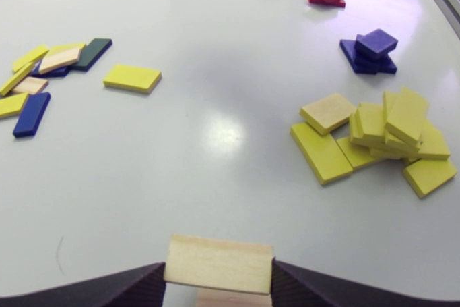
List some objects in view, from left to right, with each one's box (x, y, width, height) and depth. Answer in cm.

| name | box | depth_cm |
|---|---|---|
| blue block | [13, 92, 38, 46] | 20.2 |
| dark green block | [70, 38, 42, 34] | 23.7 |
| yellow block | [103, 65, 59, 29] | 21.0 |
| yellow block | [290, 123, 63, 63] | 16.6 |
| yellow block | [300, 94, 55, 41] | 17.6 |
| yellow block | [336, 137, 47, 32] | 16.6 |
| blue block | [340, 39, 37, 35] | 22.2 |
| blue block | [356, 29, 42, 30] | 19.7 |
| yellow block | [386, 87, 43, 58] | 14.3 |
| yellow block | [403, 159, 54, 39] | 15.7 |
| yellow block | [417, 120, 34, 40] | 16.2 |

